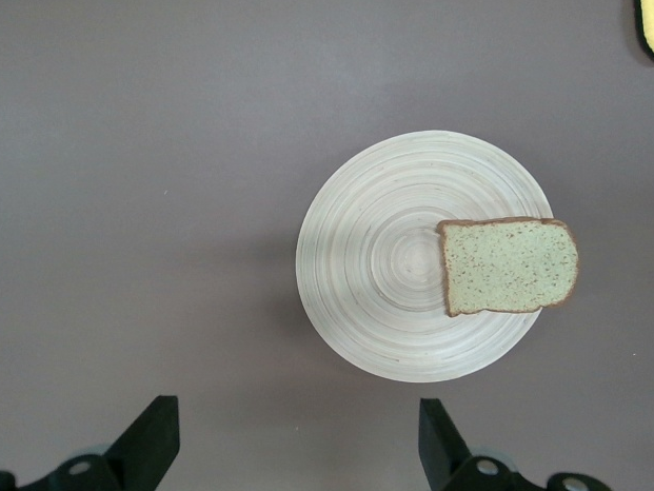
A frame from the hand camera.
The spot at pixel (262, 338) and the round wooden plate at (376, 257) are 0.183 metres apart.
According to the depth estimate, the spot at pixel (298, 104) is 0.468 metres from the camera.
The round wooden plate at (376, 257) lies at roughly 0.494 metres from the camera.
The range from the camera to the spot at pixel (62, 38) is 0.455 metres.
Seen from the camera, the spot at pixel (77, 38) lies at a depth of 0.455 metres.
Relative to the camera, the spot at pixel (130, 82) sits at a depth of 0.464 metres.
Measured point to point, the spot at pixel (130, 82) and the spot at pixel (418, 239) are 0.380 metres apart.
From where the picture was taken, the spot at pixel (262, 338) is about 0.531 metres away.
